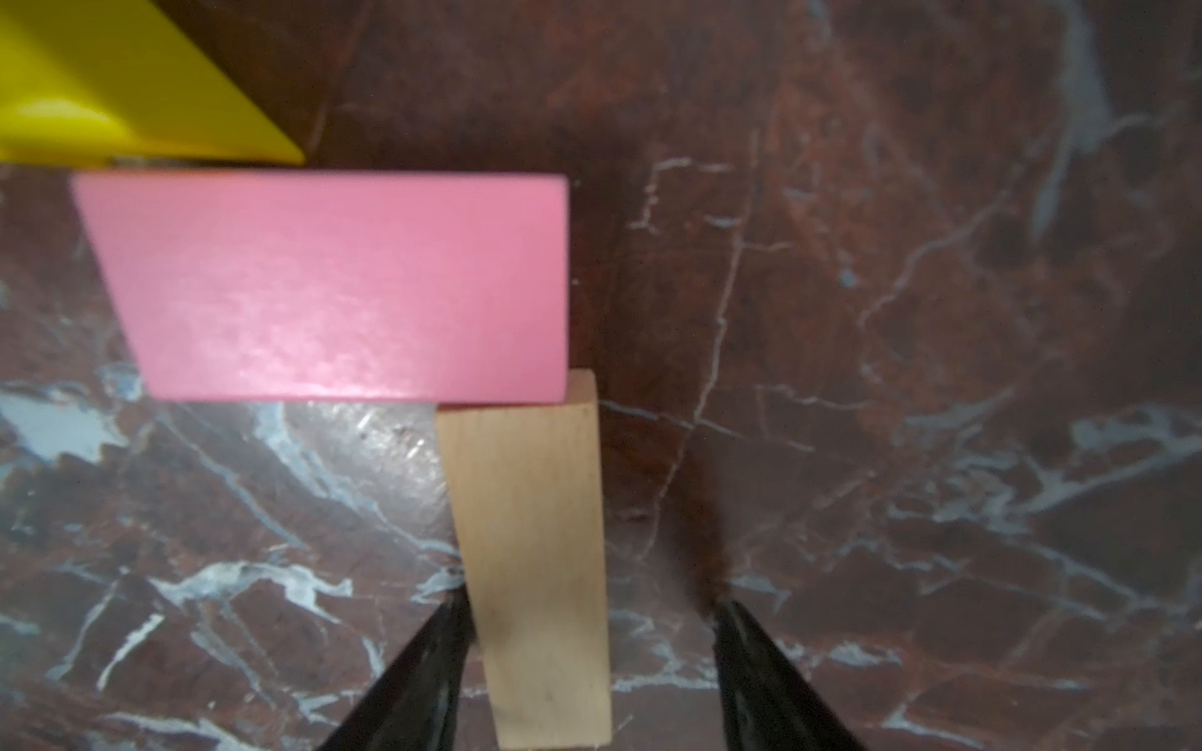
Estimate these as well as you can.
The true length of the pink block, not its pixel size, is 6 centimeters.
The z-distance from the camera to the pink block is 6 centimeters.
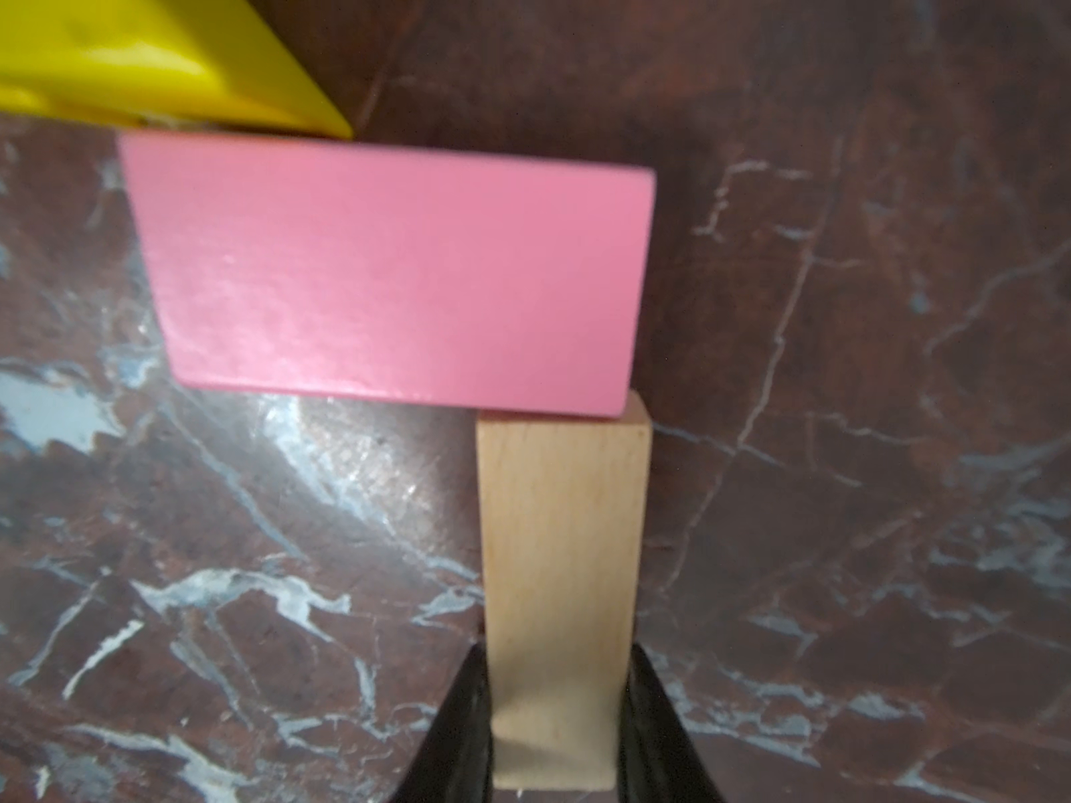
The z-distance from the camera to the pink block is 5 centimeters.
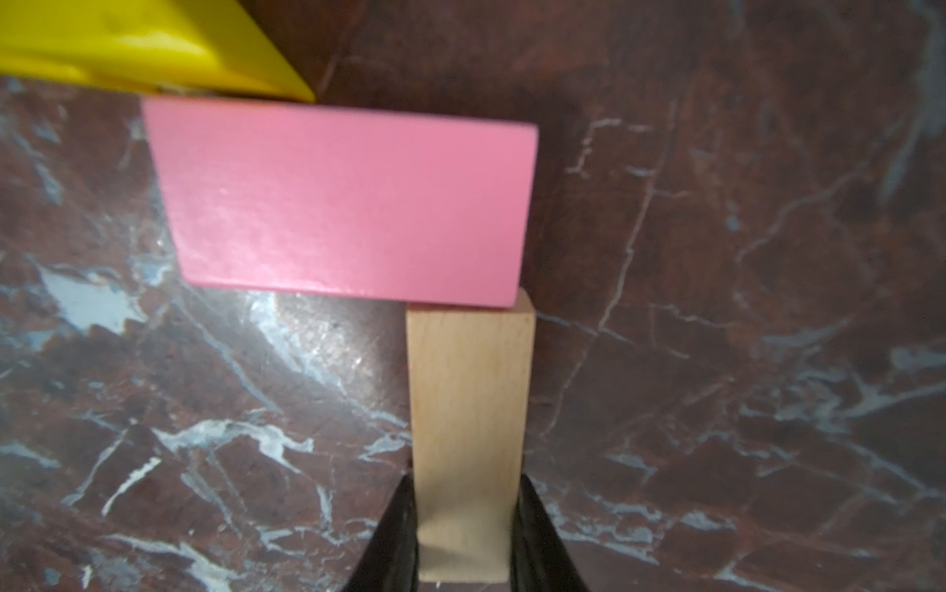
The z-distance from the camera to the pink block is 5 centimeters.
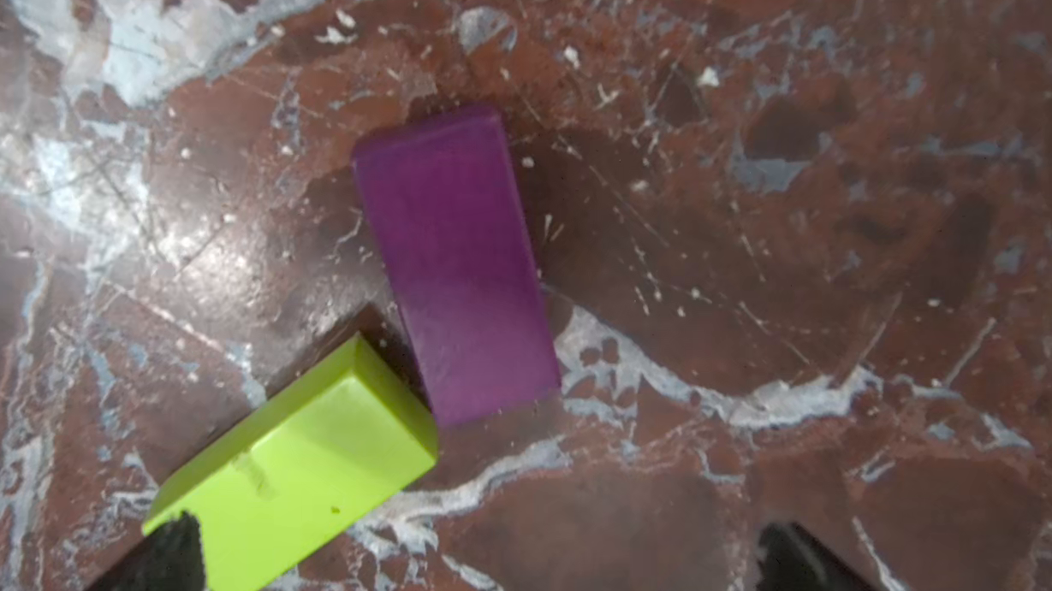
The z-distance from the camera to the purple block is 11 centimeters.
